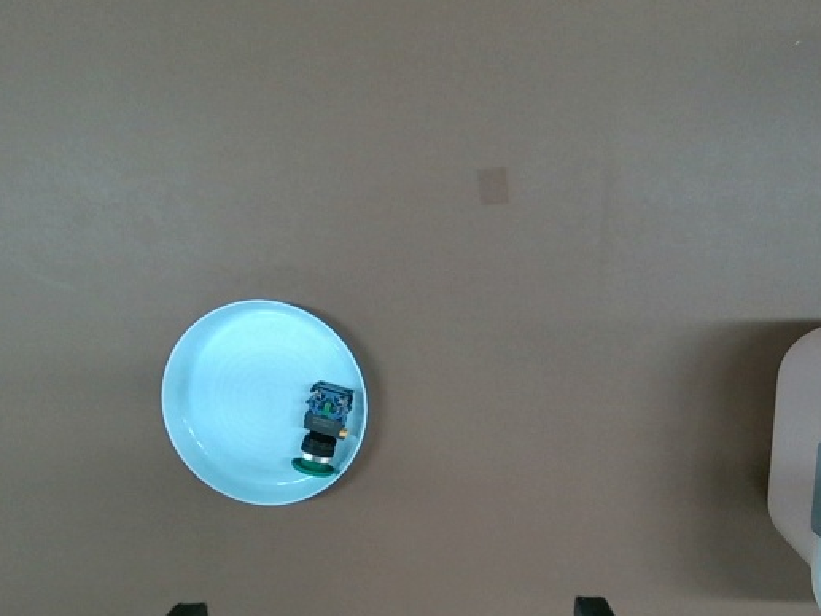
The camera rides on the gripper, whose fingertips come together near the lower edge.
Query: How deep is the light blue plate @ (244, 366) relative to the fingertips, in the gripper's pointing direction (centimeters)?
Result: 39.5cm
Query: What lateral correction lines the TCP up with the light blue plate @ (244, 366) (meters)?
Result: Left by 0.162m
